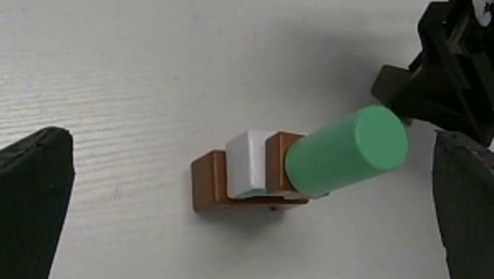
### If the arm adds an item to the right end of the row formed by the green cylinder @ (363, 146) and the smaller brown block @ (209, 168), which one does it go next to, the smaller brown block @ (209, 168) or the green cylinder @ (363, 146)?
the green cylinder

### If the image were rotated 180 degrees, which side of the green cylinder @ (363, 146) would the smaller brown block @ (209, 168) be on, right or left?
right

